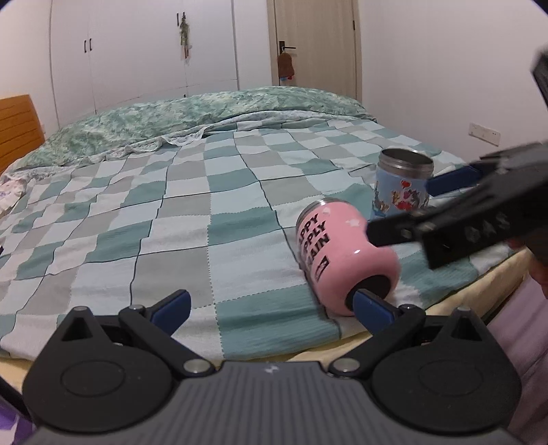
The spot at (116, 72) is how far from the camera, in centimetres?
154.2 cm

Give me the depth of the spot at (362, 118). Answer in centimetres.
109.6 cm

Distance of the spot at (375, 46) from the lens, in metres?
1.795 m

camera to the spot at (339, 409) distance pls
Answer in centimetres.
4.7 cm

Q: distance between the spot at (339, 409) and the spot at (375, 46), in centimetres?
264.6 cm

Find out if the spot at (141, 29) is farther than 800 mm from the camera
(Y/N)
Y

